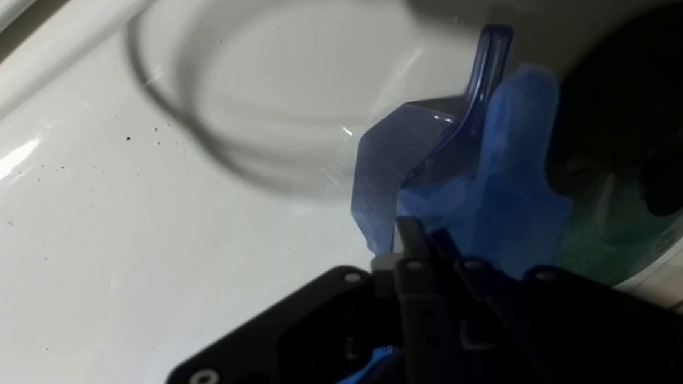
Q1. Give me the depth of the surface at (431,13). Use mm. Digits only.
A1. 238

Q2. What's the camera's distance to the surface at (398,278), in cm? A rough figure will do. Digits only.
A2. 12

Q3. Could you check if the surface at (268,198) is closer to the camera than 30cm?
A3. yep

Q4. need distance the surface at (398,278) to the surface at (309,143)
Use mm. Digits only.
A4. 137

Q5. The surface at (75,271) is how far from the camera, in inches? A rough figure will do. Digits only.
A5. 9

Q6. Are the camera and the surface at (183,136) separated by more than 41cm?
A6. nope

